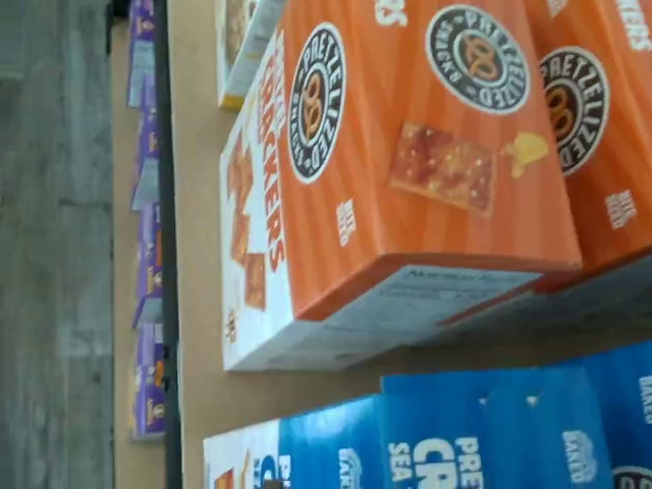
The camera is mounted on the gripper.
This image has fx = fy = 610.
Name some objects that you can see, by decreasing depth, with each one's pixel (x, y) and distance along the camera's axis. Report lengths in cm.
1. purple box: [146, 179], 93.2 cm
2. purple box: [142, 21], 92.8 cm
3. purple box: [149, 285], 80.9 cm
4. purple box: [148, 417], 75.9 cm
5. white and yellow box: [245, 28], 34.3 cm
6. orange cracker box: [595, 56], 25.1 cm
7. blue cracker box: [620, 379], 22.7 cm
8. orange cracker box: [390, 171], 17.8 cm
9. blue cracker box: [505, 434], 15.7 cm

